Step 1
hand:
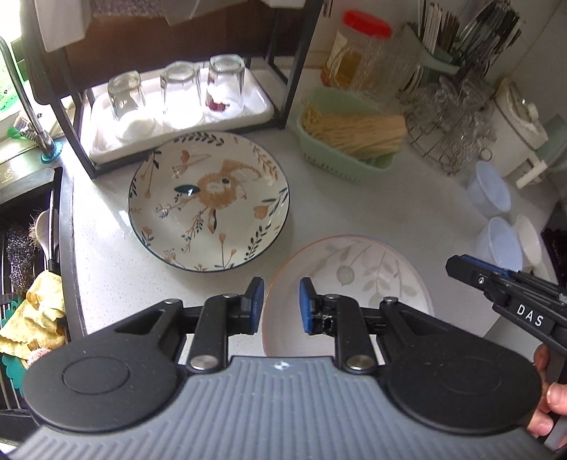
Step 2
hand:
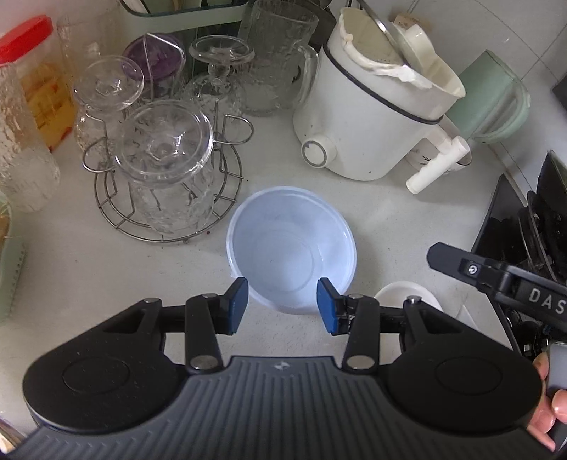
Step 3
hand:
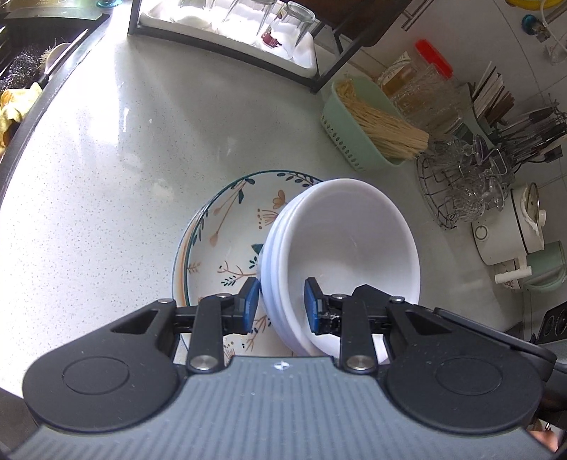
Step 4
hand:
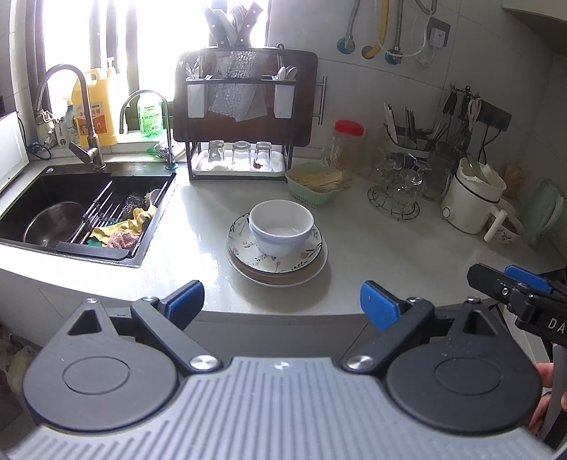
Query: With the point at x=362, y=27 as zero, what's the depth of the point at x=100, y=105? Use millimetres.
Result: 94 millimeters.
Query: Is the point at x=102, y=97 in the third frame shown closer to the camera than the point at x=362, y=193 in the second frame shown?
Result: Yes.
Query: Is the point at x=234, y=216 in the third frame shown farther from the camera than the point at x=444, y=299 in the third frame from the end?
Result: No.
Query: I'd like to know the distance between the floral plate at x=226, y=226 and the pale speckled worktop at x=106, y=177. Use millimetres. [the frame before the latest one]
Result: 118 millimeters.
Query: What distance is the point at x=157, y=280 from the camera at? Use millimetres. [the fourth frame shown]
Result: 465 millimeters.
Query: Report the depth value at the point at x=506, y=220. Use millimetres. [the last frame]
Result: 679 millimeters.
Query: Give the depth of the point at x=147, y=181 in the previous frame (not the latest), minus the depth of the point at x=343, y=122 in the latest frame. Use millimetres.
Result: -569 millimeters.
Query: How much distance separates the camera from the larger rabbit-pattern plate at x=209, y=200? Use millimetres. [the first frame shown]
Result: 304 millimeters.
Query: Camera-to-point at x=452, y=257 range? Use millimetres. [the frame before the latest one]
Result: 440 millimeters.
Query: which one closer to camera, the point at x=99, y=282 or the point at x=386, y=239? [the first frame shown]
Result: The point at x=99, y=282.
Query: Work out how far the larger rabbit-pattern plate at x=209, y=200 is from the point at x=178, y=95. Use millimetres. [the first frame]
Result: 157 millimeters.
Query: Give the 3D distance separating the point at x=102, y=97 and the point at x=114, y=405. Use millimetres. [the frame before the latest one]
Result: 284 millimeters.
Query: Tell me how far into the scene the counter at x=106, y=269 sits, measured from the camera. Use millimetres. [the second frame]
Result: 212 millimeters.
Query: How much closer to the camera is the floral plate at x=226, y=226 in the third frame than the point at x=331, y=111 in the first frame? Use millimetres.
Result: 165 millimeters.
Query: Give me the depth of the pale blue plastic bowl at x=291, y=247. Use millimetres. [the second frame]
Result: 279 millimeters.
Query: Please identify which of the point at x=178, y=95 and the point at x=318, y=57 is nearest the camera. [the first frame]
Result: The point at x=178, y=95.
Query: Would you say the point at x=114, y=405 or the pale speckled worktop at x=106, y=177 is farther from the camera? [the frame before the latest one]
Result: The pale speckled worktop at x=106, y=177.
